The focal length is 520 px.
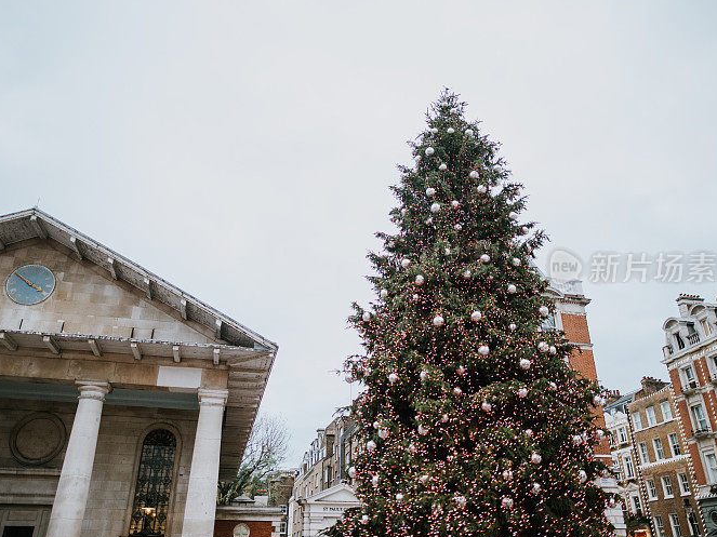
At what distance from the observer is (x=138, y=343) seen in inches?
500

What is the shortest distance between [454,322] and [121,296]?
9.18 metres

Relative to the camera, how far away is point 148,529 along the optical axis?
1532 cm

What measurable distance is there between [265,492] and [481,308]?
38691 millimetres

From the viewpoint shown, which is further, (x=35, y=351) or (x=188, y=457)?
(x=188, y=457)

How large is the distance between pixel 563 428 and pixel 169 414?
11.8 m

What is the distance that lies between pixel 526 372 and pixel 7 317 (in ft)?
44.9

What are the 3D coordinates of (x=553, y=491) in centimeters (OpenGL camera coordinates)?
(477, -545, -1277)

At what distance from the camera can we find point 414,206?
1702 cm

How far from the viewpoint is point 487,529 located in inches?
459

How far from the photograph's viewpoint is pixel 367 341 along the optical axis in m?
15.7

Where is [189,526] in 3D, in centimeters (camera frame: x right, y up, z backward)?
(-384, -589, -1185)

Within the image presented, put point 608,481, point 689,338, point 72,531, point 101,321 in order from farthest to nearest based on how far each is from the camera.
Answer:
1. point 689,338
2. point 608,481
3. point 101,321
4. point 72,531

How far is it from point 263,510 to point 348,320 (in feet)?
28.8

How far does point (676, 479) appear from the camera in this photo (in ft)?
119

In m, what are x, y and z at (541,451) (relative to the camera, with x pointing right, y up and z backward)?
(4.52, -4.51, -12.87)

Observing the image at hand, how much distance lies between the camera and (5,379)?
13.4 meters

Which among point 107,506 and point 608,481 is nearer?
point 107,506

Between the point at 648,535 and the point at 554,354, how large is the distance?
29768mm

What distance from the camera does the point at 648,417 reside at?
40.1 metres

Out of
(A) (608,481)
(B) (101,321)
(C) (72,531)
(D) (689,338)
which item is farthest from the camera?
(D) (689,338)

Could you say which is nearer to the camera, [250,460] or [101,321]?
[101,321]

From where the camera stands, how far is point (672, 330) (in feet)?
121
